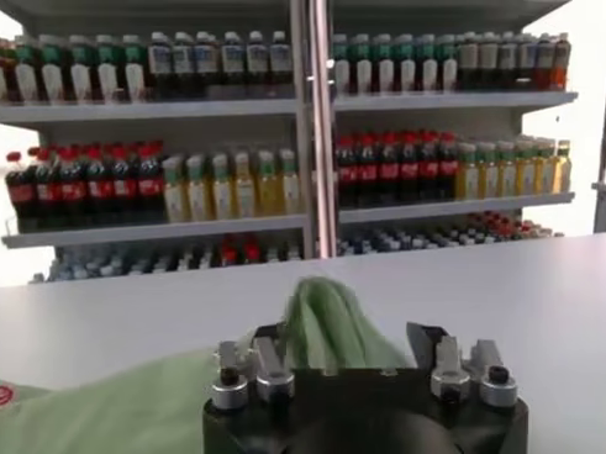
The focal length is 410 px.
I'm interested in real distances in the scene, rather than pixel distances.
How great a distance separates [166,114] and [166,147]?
34.6 centimetres

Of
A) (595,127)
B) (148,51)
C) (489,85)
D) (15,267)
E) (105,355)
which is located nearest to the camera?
(105,355)

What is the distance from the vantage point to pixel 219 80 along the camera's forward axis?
1.268 metres

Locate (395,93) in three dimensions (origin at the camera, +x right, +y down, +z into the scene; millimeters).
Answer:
(306, -440, 1331)

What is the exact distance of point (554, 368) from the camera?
0.305 meters

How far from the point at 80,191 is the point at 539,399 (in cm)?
127.4

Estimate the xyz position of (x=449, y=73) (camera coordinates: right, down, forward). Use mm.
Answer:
(484, -505, 1318)

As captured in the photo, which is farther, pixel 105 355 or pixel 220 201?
pixel 220 201

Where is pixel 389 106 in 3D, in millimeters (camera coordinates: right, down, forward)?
(282, -390, 1314)

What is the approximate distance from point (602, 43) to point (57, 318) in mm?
2474

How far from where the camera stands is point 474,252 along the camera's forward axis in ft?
1.944

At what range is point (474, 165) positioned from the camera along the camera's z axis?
4.465 feet

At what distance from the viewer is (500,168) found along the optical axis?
137.0cm

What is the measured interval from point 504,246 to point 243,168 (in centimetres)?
86.0

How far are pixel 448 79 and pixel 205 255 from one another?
1.008 metres

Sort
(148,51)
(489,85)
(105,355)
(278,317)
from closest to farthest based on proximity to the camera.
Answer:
(105,355) → (278,317) → (148,51) → (489,85)

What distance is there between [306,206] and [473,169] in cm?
58.7

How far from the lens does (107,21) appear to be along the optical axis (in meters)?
1.419

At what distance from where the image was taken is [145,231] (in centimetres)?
123.7

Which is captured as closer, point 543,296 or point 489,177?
point 543,296

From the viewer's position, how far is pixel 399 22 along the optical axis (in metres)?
1.520

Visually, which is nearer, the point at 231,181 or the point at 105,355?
the point at 105,355

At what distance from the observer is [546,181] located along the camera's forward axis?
55.16 inches
